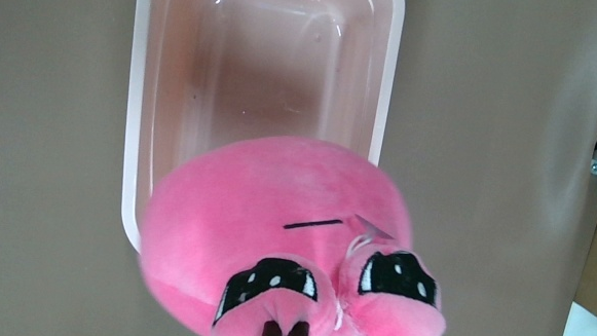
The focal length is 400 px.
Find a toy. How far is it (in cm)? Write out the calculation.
Location: (286, 230)
Edges: (140, 246), (410, 251)
Size in pixels = sqrt((410 - 140)**2 + (251 - 246)**2) = 270 px
Actual size ~ 15.8 cm
Depth = focal length * actual size / size in pixels = 400 * 15.8 / 270 = 23.4 cm
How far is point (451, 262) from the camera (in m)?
0.589
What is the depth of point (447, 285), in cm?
59.5
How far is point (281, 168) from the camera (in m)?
0.241
